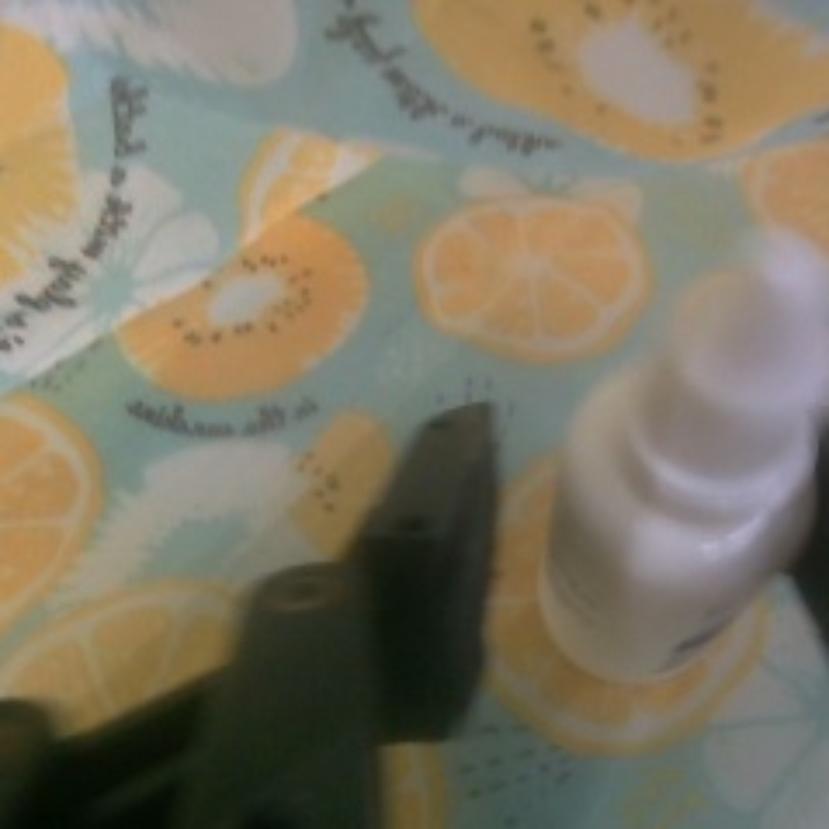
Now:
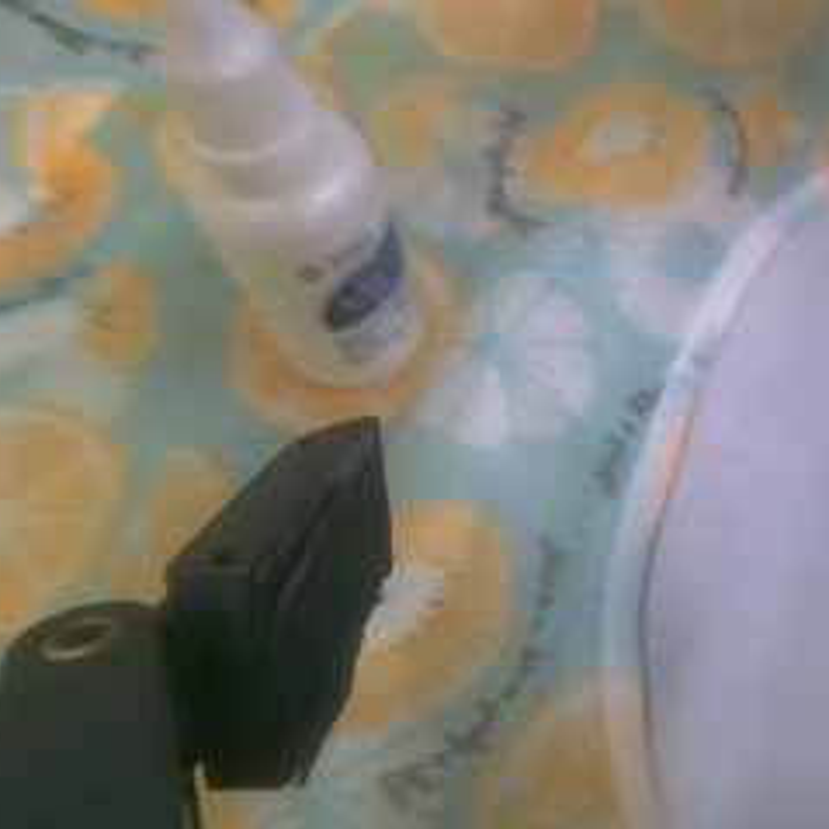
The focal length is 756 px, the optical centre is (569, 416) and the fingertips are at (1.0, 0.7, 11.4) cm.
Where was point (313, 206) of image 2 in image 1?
[714, 544]
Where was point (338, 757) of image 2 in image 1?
out of view
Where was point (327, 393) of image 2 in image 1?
[583, 681]
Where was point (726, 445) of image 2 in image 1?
out of view
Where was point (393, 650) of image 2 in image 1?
out of view
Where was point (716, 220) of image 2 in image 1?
out of view
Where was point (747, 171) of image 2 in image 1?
out of view
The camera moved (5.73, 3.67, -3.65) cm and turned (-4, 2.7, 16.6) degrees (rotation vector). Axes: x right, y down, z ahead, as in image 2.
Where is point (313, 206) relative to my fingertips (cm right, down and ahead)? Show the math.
Same point in image 1: (714, 544)
Lens distortion: small
With the camera's turn undone = (714, 544) rotated by (4, -2.7, -16.6) degrees = (699, 449)
Shift in x = 699 − 313 = 386 px
Pixels from centre = 699 − 569 = 130 px
Depth = (focal length × move right − pixels from centre × move ahead) ÷ shift = (756 × 5.73 − 130 × (-3.65)) ÷ 386 = (4331.88 − (-474.5)) ÷ 386 = 4806.38 ÷ 386 = 12.5 cm
Right of the camera = (x − centre x) × depth ÷ focal length = (313 − 569) × 12.5 ÷ 756 = -4.2 cm
Down from the camera = (y − centre y) × depth ÷ focal length = (206 − 416) × 12.5 ÷ 756 = -3.5 cm
From the fingertips = (right, down, depth) − fingertips = (-4.2, -3.5, 12.5) − (1.0, 0.7, 11.4) = (-5.2, -4.2, 1.1) cm
Would closing now pinch that exact spot? no
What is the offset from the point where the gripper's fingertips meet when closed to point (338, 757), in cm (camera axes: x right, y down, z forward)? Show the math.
Same point in image 1: out of view, so can't triangulate
Depth ≈ 12.0 cm
Right of the camera = (x − centre x) × depth ÷ focal length = (338 − 569) × 12.0 ÷ 756 = -3.7 cm
Down from the camera = (y − centre y) × depth ÷ focal length = (757 − 416) × 12.0 ÷ 756 = 5.4 cm
From the fingertips = (right, down, depth) − fingertips = (-3.7, 5.4, 12.0) − (1.0, 0.7, 11.4) = (-4.7, 4.7, 0.6) cm
Would closing now pinch that exact spot? no
